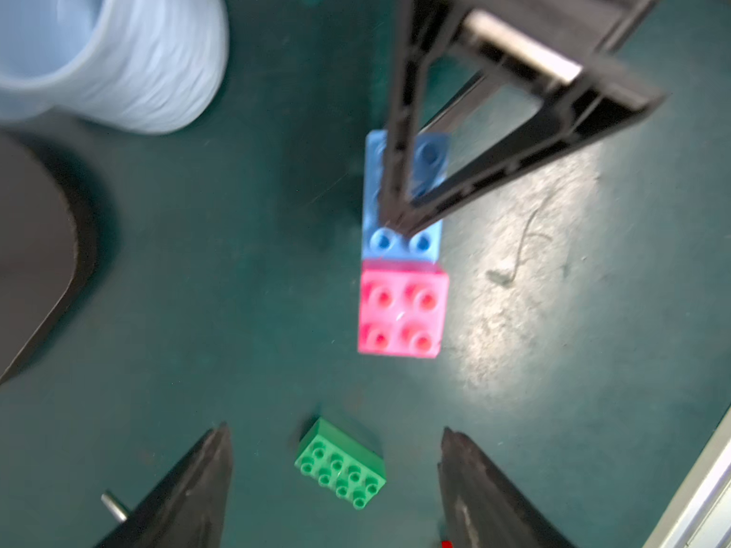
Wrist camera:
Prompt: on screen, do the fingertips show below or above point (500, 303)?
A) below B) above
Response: A

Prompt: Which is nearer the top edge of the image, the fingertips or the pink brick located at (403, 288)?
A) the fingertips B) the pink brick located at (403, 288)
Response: B

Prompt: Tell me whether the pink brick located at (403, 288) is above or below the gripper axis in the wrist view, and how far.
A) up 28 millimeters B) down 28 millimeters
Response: A

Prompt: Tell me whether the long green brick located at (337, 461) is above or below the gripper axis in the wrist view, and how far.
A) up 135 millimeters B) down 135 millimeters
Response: B

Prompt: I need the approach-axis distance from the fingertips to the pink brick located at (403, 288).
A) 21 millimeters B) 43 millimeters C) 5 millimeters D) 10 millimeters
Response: B

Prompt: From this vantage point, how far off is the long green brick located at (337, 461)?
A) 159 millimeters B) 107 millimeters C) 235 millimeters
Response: C

